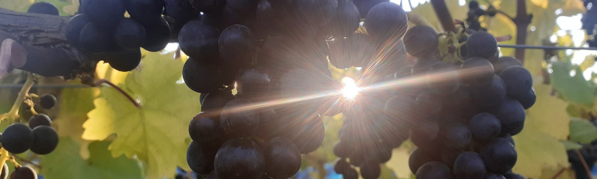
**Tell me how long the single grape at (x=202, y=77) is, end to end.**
Around 0.6 inches

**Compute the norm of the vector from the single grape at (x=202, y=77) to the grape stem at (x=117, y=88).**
Around 3.5 inches

